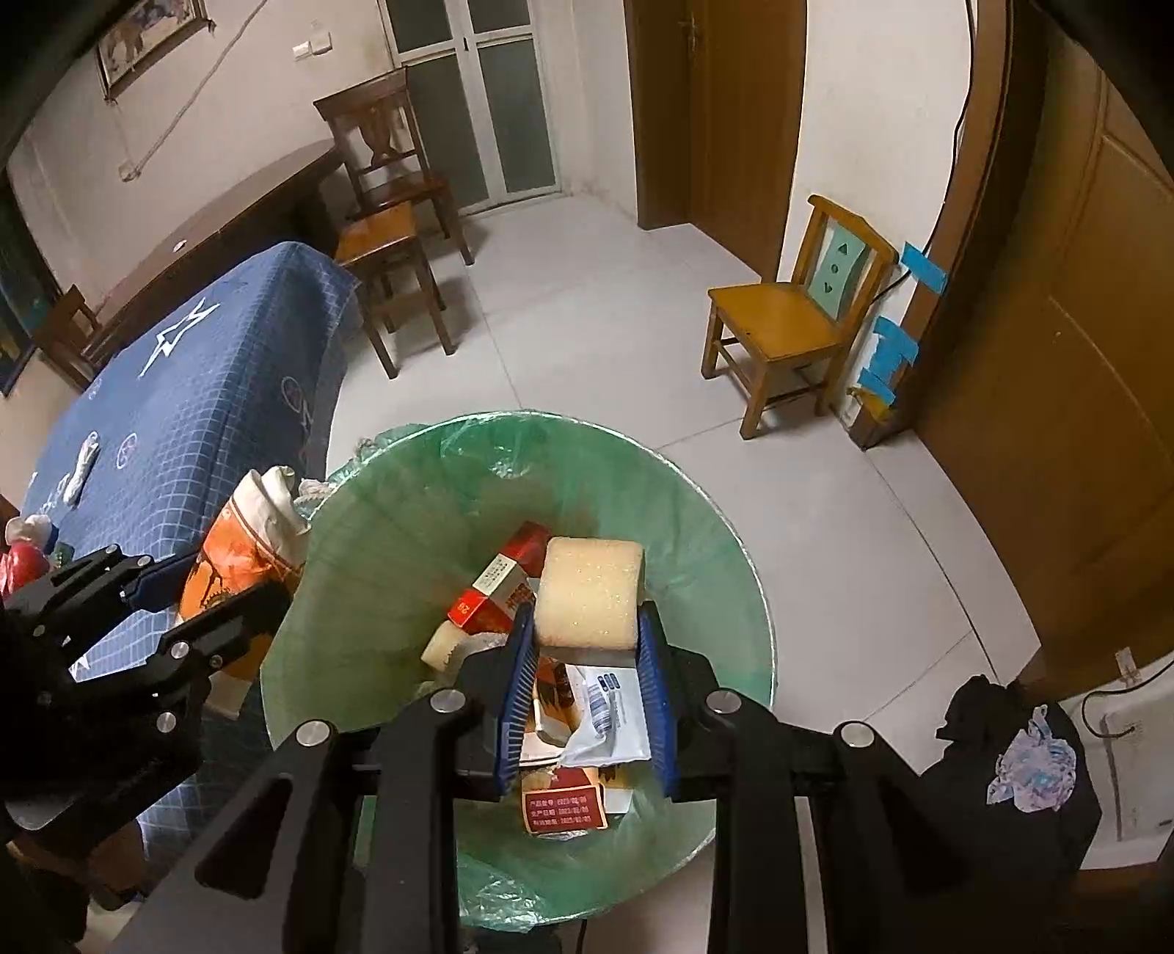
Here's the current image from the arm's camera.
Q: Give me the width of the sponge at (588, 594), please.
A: 26 millimeters.
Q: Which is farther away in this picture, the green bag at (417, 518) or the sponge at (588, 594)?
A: The green bag.
